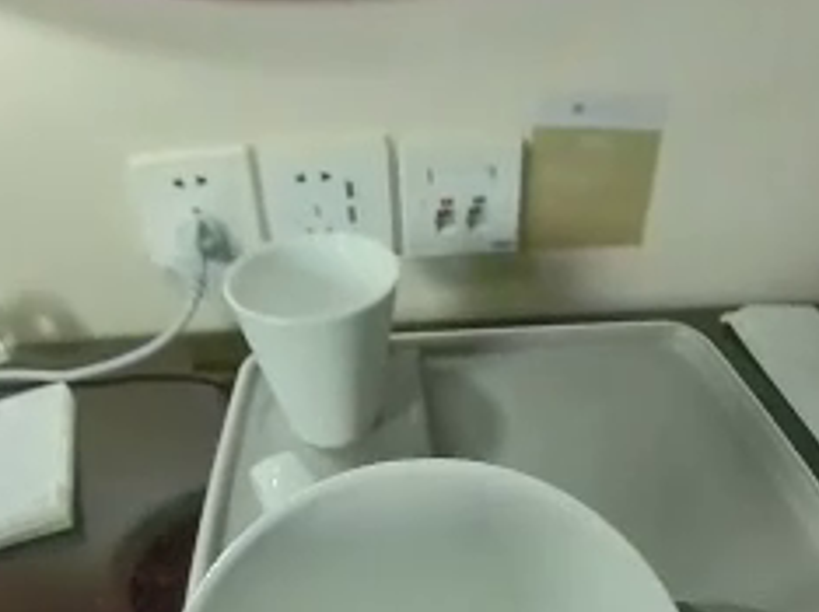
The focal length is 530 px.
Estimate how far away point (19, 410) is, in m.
0.310
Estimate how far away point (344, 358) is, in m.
0.238
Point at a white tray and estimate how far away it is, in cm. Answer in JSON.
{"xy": [635, 421], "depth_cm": 30.9}
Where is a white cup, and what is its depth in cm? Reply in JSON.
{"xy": [302, 351], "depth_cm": 23.0}
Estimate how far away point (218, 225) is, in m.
0.365
